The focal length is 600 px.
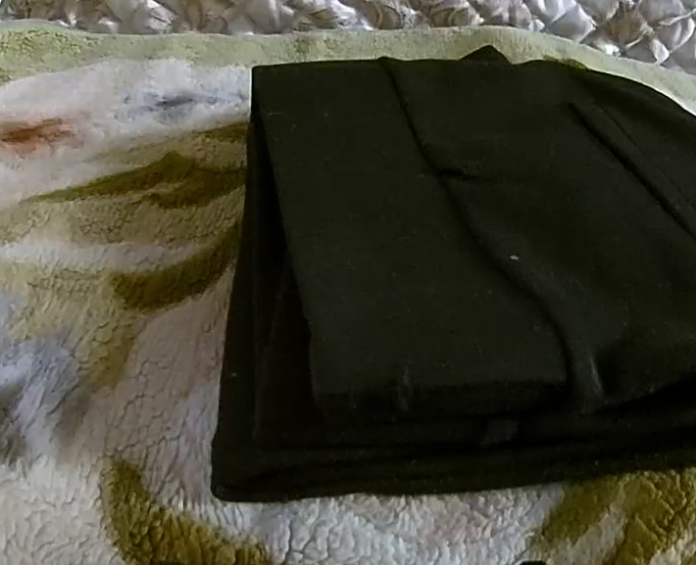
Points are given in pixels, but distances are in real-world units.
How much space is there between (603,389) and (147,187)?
0.601 feet

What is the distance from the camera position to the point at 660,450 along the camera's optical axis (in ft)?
0.396

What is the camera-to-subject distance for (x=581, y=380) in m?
0.111

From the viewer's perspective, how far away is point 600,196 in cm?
16.4

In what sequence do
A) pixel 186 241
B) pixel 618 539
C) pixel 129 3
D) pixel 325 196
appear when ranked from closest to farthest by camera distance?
pixel 618 539 < pixel 325 196 < pixel 186 241 < pixel 129 3

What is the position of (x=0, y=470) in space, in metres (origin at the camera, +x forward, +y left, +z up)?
(0.121, 0.083, -0.041)

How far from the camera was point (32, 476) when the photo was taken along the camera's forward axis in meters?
0.122

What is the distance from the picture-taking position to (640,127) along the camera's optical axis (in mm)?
207

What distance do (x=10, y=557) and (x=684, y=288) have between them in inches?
6.63

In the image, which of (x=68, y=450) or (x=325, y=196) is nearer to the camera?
(x=68, y=450)

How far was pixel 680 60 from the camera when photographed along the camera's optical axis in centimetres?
42.9

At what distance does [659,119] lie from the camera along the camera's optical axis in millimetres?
212

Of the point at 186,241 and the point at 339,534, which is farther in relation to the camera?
the point at 186,241

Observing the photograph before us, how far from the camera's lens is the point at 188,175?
0.776 feet

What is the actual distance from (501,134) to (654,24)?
334 millimetres

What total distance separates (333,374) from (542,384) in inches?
1.58

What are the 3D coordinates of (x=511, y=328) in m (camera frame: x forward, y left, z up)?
(0.121, -0.034, -0.009)

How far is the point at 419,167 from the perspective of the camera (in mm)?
174

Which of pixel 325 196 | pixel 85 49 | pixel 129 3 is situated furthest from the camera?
pixel 129 3

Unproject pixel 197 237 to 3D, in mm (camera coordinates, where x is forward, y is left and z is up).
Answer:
(208, 52, 17)

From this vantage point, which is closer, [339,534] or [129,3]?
[339,534]

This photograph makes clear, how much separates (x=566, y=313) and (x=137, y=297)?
12.5 centimetres

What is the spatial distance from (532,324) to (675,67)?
43.7 cm
